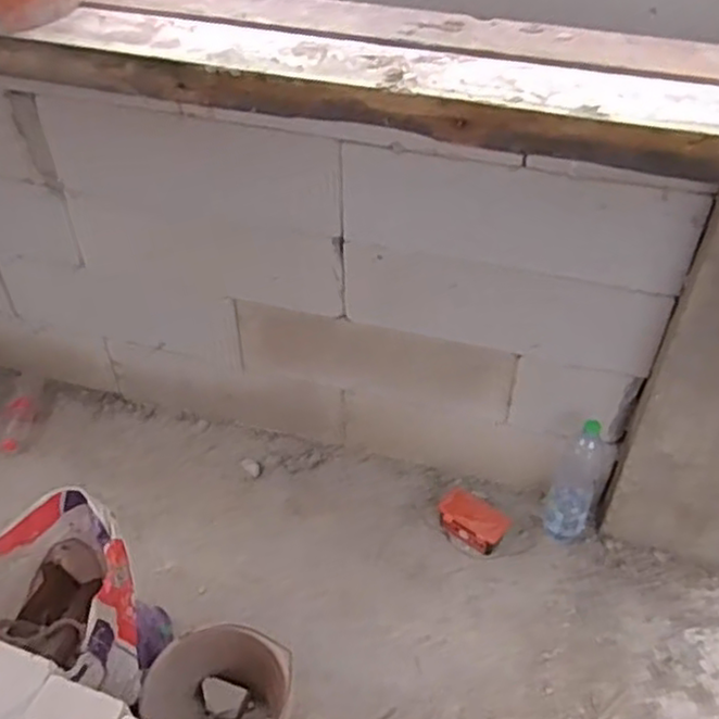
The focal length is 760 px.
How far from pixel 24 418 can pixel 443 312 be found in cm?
113.3

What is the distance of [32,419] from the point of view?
1.905m

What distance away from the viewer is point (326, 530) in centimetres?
164.9

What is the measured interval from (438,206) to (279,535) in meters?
0.785

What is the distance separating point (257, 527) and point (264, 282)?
1.732 ft

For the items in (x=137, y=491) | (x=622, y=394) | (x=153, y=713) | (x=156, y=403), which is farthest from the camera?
(x=156, y=403)

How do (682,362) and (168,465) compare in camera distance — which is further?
(168,465)

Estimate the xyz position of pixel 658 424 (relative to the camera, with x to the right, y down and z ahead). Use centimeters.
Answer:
(56.8, 12.3, 143.6)

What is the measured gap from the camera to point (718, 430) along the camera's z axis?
4.502 feet

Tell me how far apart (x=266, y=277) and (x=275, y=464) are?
49.0 centimetres

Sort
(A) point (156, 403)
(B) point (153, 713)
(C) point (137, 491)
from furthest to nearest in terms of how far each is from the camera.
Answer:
(A) point (156, 403)
(C) point (137, 491)
(B) point (153, 713)

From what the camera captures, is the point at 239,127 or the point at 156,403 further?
the point at 156,403

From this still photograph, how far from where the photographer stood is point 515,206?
1.271m

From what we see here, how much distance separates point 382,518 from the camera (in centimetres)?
168.2

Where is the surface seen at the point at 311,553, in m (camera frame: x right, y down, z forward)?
(-0.103, 0.411, 1.605)

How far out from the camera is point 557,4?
1.013 m

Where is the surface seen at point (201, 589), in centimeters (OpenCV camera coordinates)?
(-32.9, 47.9, 157.6)

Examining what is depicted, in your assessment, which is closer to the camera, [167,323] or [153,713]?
[153,713]

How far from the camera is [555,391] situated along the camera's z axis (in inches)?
59.14

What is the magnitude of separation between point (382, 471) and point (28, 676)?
1056mm

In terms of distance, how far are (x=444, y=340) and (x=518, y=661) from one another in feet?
2.108

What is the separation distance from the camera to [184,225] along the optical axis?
1.538 meters

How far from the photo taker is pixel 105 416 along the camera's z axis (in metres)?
1.912
